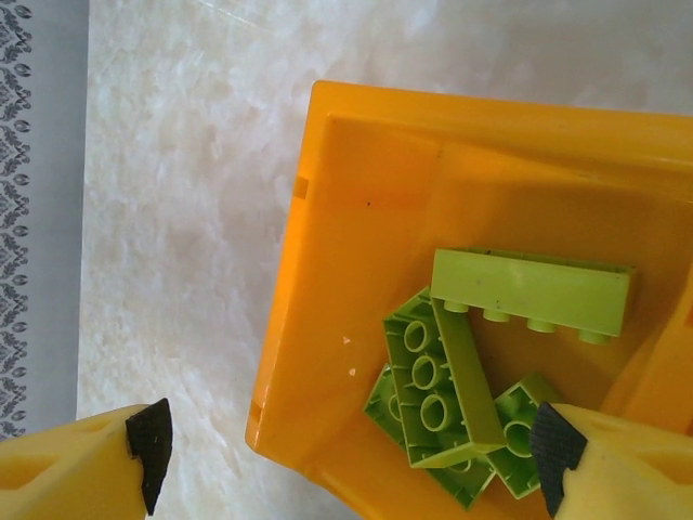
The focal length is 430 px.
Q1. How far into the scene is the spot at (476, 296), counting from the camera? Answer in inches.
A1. 6.0in

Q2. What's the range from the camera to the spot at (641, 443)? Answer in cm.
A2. 7.1cm

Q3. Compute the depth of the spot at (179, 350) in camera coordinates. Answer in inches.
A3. 14.0in

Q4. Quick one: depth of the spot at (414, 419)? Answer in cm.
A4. 16.9cm

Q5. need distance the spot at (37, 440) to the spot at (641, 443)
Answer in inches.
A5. 4.0in

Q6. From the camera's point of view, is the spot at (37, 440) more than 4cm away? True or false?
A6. true

